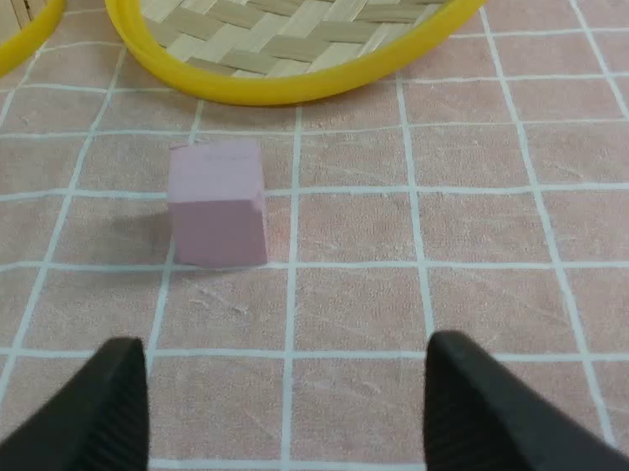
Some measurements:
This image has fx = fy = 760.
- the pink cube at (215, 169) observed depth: 28.0 centimetres
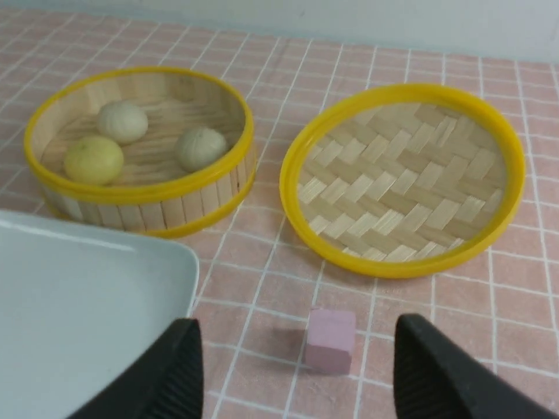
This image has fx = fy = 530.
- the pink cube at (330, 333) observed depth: 38.5 centimetres
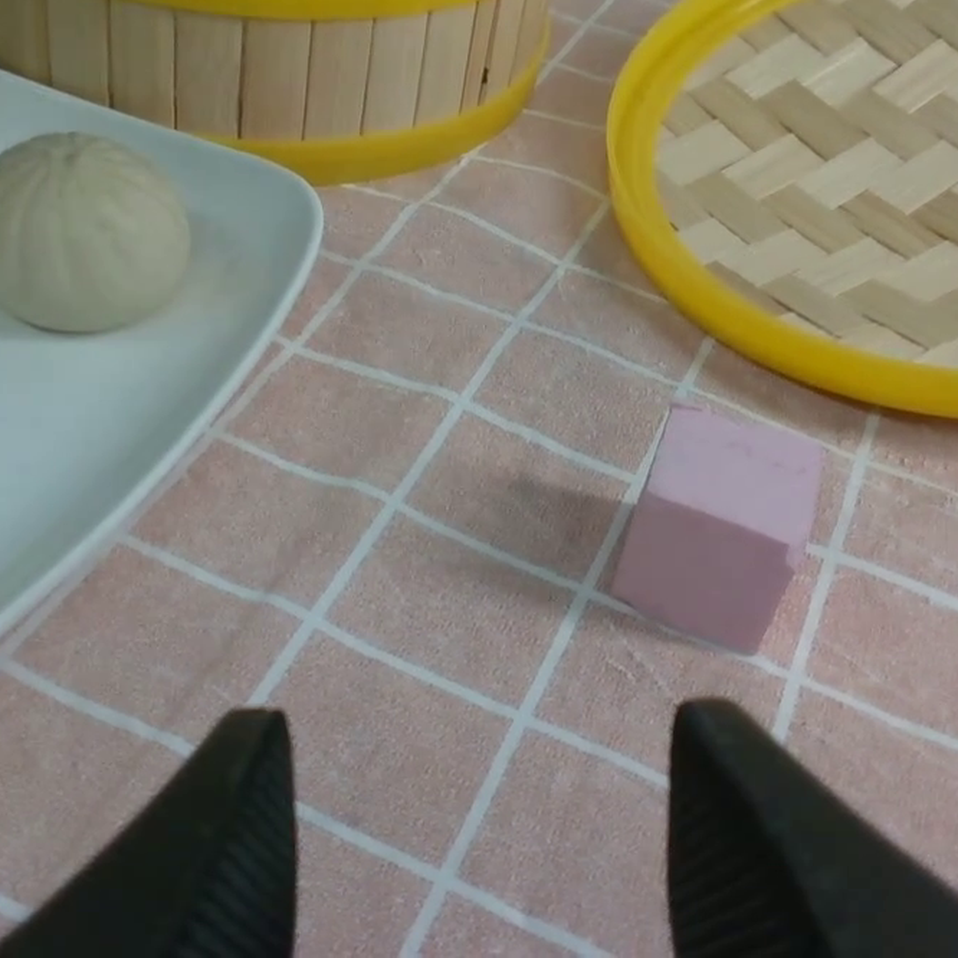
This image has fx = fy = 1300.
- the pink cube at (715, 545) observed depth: 27.0 centimetres
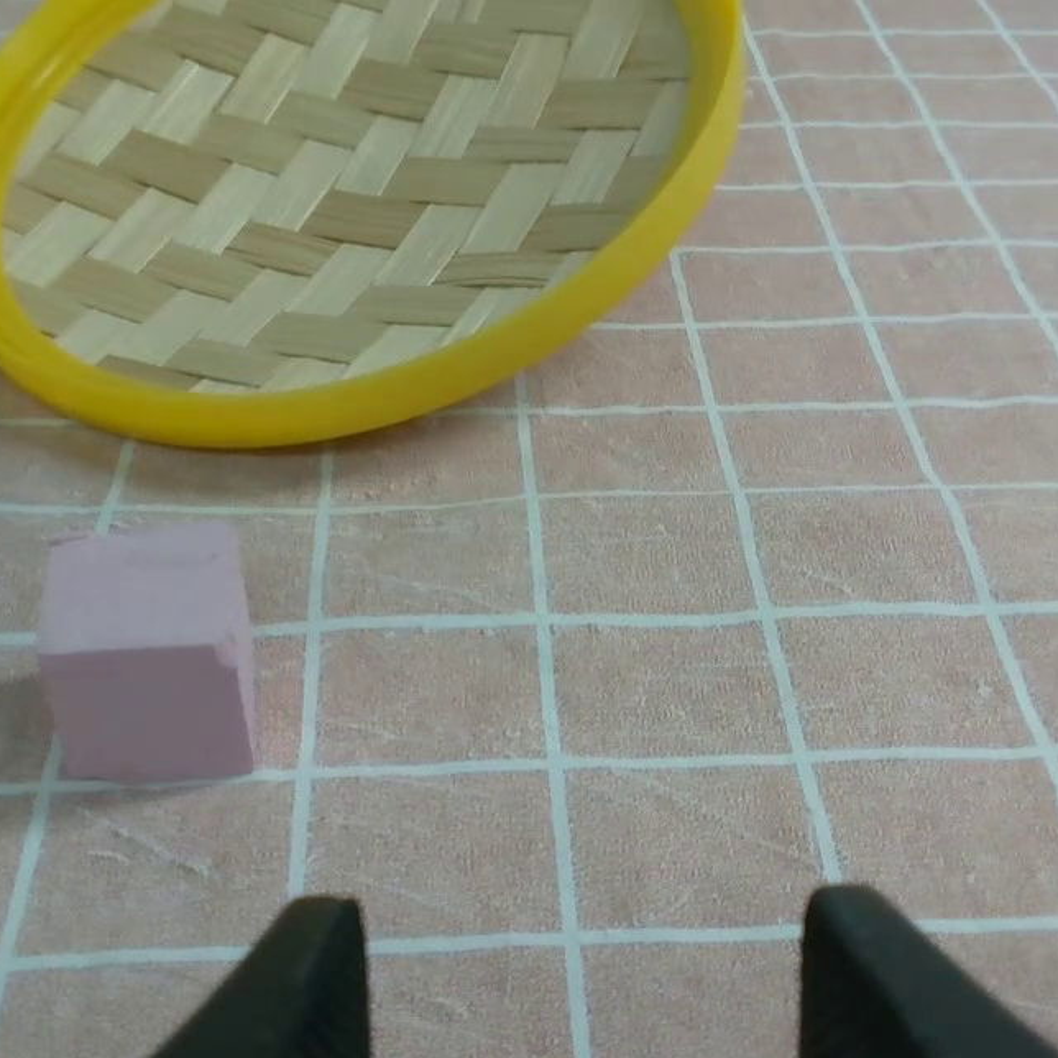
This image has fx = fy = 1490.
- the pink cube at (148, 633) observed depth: 26.3 centimetres
